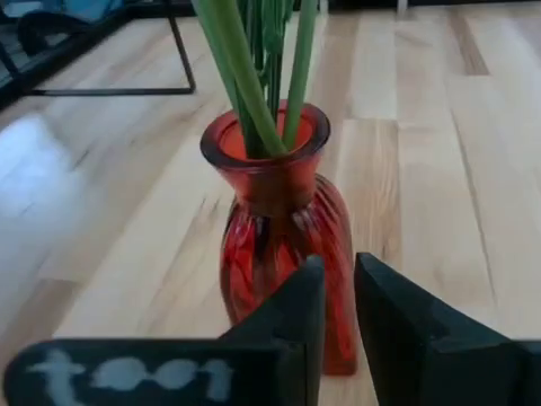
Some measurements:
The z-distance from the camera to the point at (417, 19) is 17.7 in.
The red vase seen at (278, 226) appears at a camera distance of 4.4 in.
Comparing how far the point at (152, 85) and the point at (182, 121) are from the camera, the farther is the point at (152, 85).
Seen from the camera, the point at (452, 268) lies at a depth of 7.3 in.
